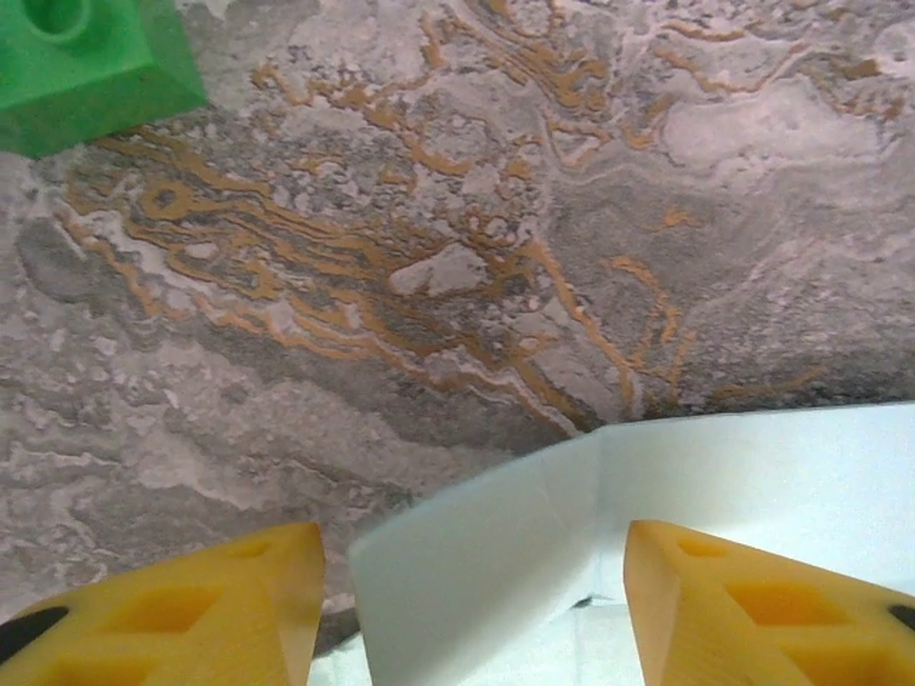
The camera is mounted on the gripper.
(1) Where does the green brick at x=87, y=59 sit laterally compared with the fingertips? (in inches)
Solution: left 2.1
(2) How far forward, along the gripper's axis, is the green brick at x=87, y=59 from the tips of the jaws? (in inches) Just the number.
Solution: 0.6
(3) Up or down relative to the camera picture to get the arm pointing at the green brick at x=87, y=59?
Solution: up
